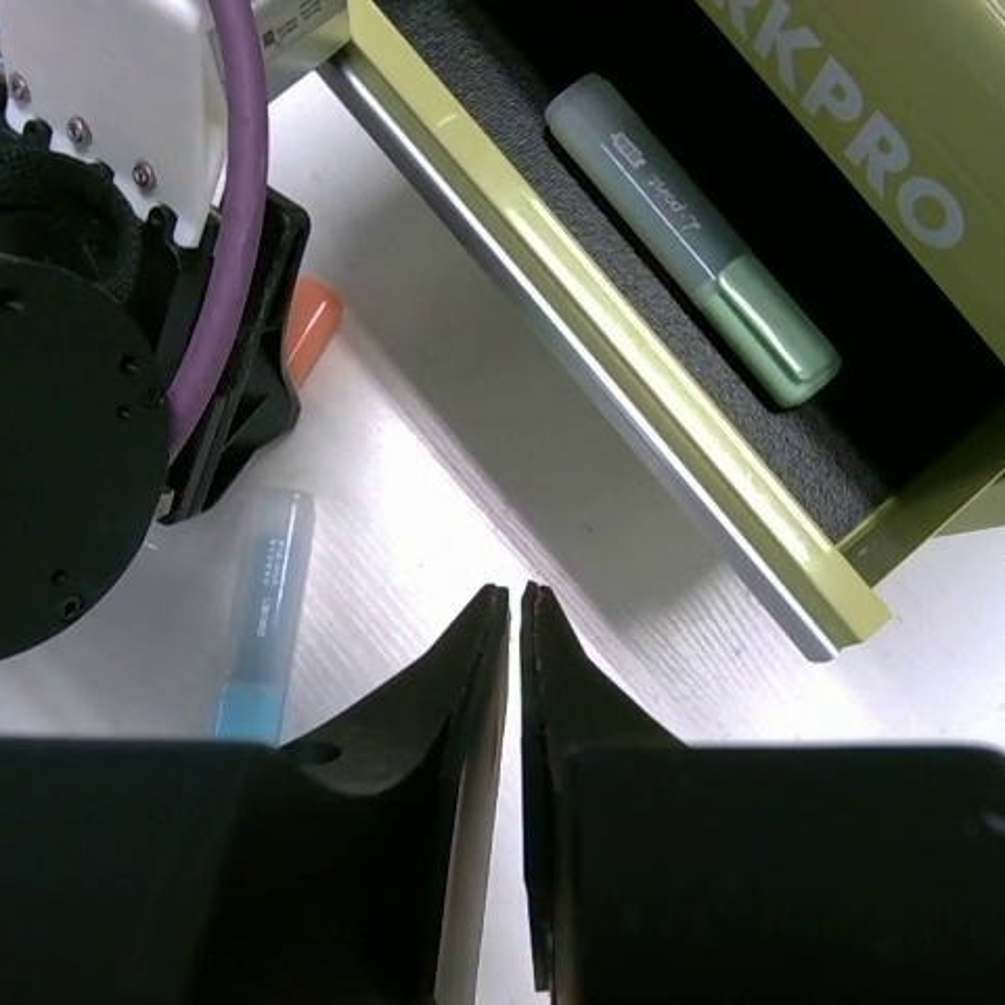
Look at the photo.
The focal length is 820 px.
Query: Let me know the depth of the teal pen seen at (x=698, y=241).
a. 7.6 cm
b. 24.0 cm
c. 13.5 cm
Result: b. 24.0 cm
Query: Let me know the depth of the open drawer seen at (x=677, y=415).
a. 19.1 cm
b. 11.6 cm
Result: a. 19.1 cm
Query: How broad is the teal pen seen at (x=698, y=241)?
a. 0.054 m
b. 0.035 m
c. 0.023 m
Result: c. 0.023 m
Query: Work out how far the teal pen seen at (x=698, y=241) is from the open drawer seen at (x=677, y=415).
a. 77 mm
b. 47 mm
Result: a. 77 mm
